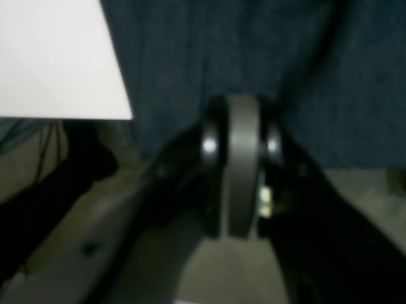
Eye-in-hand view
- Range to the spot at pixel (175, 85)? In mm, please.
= 125
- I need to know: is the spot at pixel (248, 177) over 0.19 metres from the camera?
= nope
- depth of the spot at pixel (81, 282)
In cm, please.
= 5.8
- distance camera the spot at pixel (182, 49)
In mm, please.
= 120
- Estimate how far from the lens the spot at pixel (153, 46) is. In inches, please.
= 4.7
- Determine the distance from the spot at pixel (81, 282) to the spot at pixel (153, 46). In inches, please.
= 3.4
